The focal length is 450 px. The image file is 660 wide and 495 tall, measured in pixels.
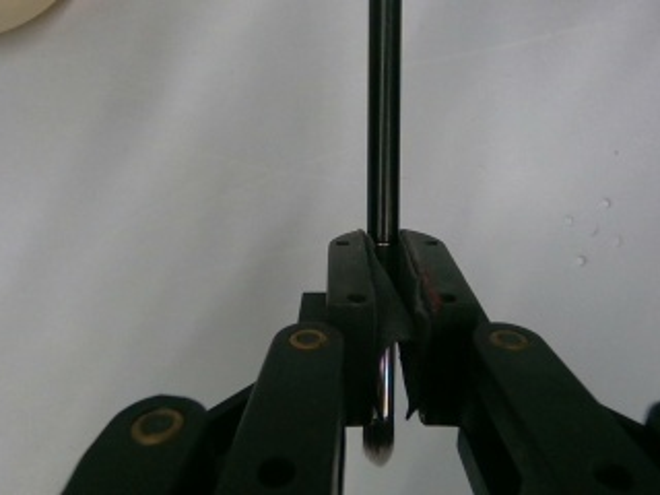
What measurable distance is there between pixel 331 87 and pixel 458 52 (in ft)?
0.155

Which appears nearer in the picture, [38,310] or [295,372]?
[295,372]

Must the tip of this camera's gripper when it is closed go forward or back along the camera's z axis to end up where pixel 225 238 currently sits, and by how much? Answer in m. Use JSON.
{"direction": "forward", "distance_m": 0.052}

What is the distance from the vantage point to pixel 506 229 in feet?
0.531

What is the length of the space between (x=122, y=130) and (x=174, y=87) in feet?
0.081

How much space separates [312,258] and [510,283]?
0.073 metres

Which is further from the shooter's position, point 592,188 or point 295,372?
point 592,188

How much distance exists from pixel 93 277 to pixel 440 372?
14.0cm

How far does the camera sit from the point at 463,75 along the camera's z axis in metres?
0.159

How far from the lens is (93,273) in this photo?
168 millimetres

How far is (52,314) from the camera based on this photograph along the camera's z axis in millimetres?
169

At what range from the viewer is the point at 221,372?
16.8 cm

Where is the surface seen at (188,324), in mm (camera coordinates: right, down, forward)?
(-53, 29, 168)

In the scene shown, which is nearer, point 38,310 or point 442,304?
point 442,304

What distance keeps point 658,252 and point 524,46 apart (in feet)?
0.294

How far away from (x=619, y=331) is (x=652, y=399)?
1.15 inches

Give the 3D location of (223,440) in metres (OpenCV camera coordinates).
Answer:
(-0.015, 0.028, 0.065)

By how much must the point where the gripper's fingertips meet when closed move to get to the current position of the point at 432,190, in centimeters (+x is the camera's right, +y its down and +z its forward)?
(2.5, -2.8, 4.9)

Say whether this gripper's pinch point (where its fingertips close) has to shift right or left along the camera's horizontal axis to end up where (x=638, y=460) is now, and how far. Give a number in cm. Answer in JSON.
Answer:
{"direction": "right", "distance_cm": 2.3}

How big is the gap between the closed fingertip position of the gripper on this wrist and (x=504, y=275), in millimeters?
72

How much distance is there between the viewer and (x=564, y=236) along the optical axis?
0.529 feet

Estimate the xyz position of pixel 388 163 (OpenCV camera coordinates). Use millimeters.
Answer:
(13, -19, 100)

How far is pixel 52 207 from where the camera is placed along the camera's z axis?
0.546ft

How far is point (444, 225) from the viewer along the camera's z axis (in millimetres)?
163

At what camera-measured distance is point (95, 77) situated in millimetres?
163
